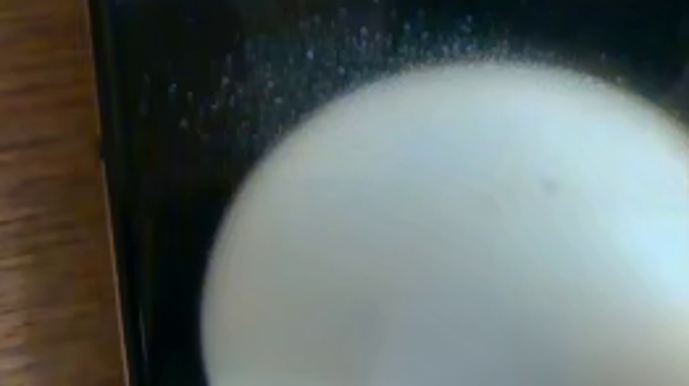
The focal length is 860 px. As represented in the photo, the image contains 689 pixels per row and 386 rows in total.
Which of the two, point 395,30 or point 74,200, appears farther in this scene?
point 74,200

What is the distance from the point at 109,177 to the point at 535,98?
0.126 ft

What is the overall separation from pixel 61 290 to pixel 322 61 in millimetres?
43

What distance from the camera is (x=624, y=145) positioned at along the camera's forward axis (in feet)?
0.244

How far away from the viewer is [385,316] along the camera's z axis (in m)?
0.079

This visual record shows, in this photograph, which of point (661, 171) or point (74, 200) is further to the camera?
point (74, 200)

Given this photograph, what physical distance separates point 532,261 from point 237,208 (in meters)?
0.027

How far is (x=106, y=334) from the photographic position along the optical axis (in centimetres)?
10.1

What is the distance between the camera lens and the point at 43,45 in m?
0.093

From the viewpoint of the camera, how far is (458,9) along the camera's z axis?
7.4 cm

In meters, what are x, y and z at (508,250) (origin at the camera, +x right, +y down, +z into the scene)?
(0.015, 0.005, 0.076)

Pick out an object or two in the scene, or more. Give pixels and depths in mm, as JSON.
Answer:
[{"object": "phone", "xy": [495, 324], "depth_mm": 78}]

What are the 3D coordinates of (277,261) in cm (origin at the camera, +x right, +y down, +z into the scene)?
(-0.6, 0.6, 7.9)

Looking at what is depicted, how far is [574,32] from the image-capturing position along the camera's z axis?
0.240 ft

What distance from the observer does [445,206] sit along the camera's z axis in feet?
0.250

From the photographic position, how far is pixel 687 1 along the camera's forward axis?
0.072 m
